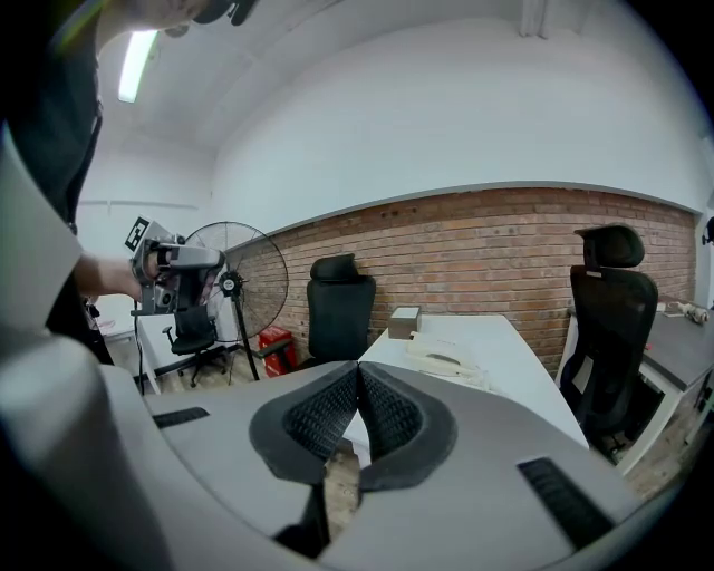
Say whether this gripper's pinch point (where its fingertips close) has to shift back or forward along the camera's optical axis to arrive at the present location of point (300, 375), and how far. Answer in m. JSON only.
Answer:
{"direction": "back", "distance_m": 0.021}

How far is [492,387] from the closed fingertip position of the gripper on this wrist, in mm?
465

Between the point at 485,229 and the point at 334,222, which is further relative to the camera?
the point at 334,222

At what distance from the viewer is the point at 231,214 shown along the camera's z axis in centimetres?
167.9

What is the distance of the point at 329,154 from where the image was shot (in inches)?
39.47

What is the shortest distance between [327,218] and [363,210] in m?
0.259

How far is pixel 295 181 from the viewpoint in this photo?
1164 mm

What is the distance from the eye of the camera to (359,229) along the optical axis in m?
1.131

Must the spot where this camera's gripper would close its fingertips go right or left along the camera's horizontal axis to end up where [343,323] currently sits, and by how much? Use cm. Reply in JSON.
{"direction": "left", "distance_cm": 9.0}

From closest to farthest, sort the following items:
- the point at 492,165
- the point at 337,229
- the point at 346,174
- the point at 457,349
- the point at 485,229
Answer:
the point at 457,349
the point at 492,165
the point at 485,229
the point at 346,174
the point at 337,229

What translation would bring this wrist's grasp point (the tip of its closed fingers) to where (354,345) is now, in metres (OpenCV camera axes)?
(-0.018, 0.351, 0.908)

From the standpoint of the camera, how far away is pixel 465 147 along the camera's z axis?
25.89 inches

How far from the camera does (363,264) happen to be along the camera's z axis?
3.777 feet

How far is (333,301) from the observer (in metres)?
1.118

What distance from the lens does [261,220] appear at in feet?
4.624

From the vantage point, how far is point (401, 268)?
40.79 inches

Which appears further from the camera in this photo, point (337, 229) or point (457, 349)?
point (337, 229)

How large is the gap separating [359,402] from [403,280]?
0.986 meters

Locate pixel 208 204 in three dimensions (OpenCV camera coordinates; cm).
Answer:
(-241.6, -122.1, 206.3)

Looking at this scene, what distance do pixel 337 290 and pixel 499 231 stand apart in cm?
103.8

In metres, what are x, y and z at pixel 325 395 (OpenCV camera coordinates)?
(-0.016, 0.058, 0.074)

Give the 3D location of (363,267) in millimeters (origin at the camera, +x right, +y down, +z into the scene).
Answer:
(34, -91, 1153)

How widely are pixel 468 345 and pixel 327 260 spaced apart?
3.047 feet

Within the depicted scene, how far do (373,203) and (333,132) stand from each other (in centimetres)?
65.2

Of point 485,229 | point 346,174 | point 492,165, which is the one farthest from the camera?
point 346,174

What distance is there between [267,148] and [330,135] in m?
0.792

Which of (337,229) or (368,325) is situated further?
(337,229)
